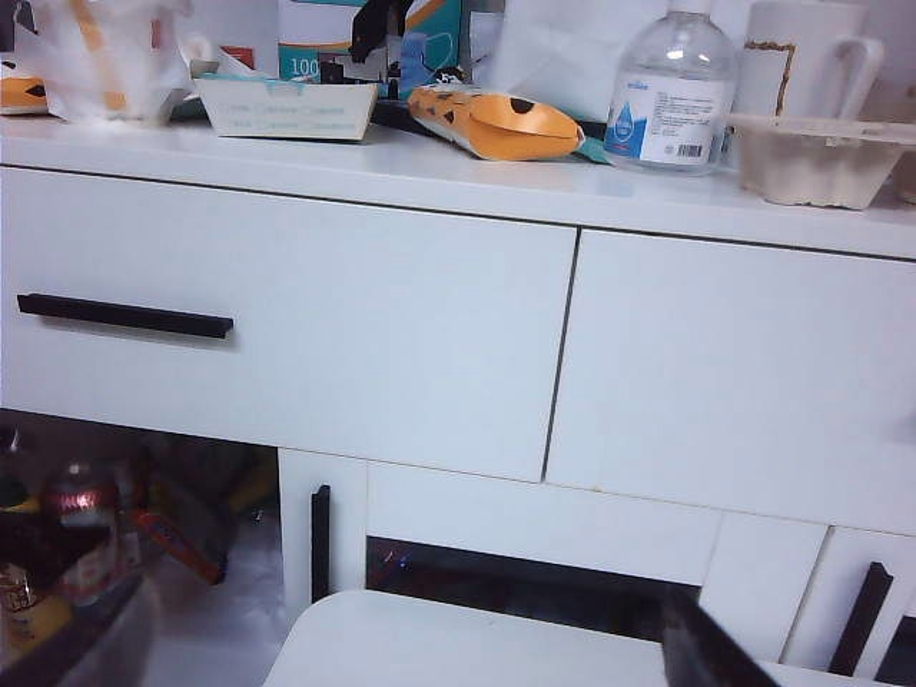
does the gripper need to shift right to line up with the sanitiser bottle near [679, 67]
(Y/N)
Y
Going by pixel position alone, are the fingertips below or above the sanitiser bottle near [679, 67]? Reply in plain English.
In the camera image, the fingertips are below the sanitiser bottle near [679, 67].
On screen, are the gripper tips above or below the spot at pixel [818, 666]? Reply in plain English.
The gripper tips appear above the spot at pixel [818, 666] in the picture.
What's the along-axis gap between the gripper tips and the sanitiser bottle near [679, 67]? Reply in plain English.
Counting only the direction the gripper points, the sanitiser bottle near [679, 67] is ahead of the jaw tips by 41.4 centimeters.
